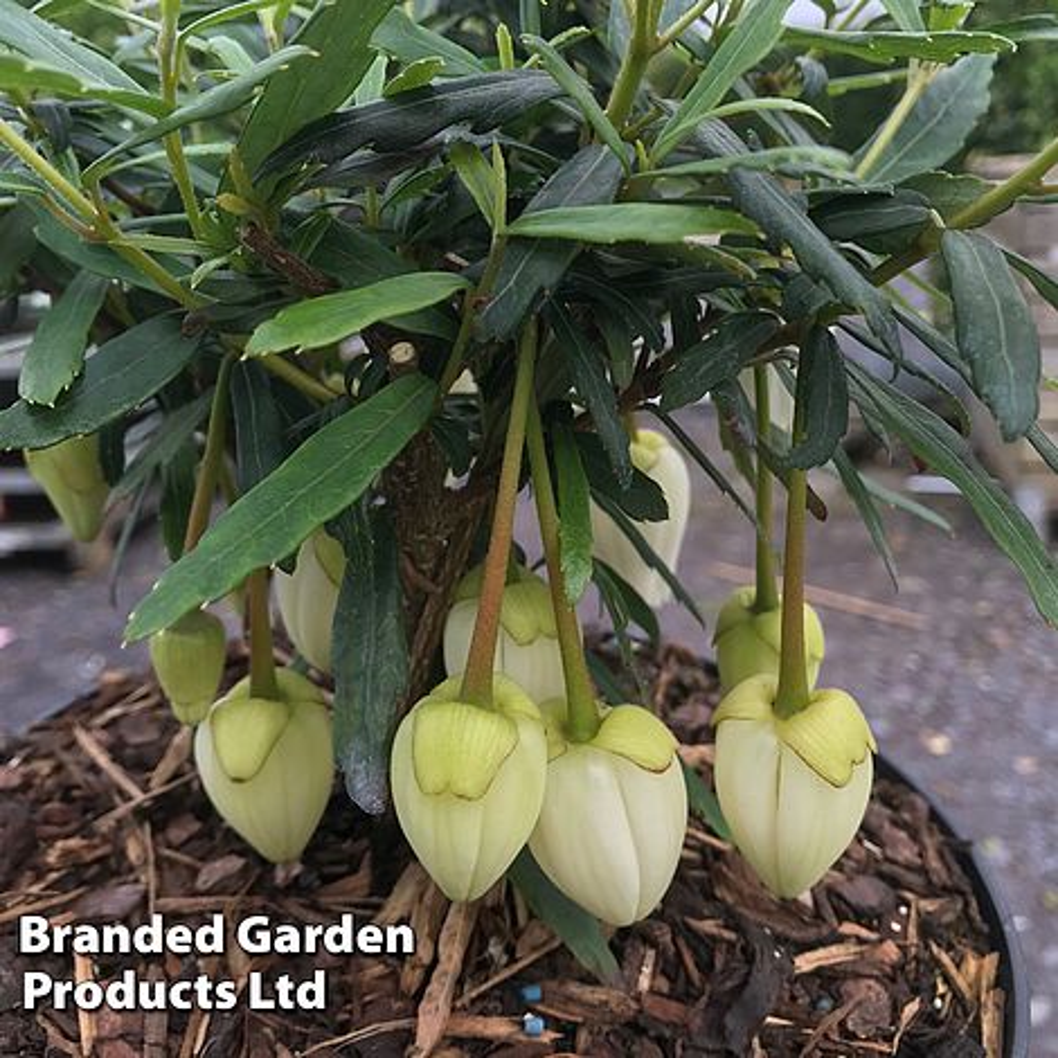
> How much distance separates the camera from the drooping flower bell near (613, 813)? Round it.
Around 26 cm
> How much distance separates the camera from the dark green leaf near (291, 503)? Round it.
Around 24 cm
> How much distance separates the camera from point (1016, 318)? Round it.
Around 24 cm
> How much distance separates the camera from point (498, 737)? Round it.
Around 25 cm
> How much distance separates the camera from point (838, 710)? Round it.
Around 28 cm
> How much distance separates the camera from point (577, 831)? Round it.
Around 26 cm
